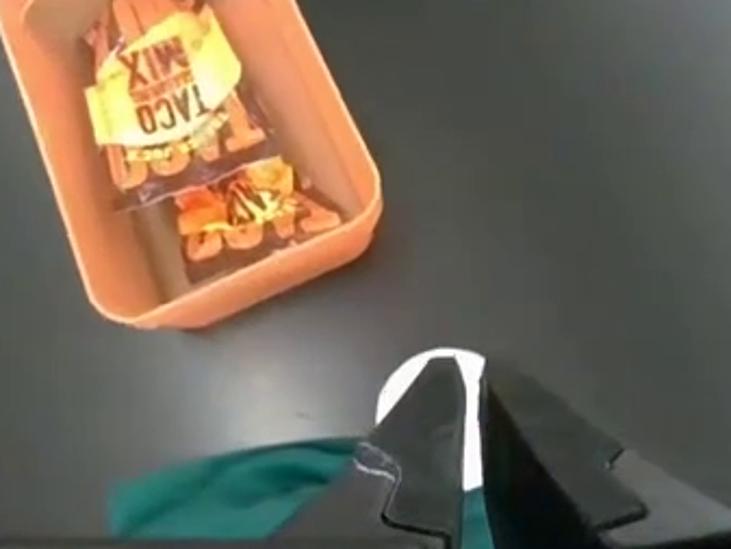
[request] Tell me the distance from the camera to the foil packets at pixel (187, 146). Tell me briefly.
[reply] That's 33.4 centimeters.
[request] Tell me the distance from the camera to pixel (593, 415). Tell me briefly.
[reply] That's 32.2 centimeters.
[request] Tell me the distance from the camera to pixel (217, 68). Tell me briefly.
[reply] That's 35.1 centimeters.
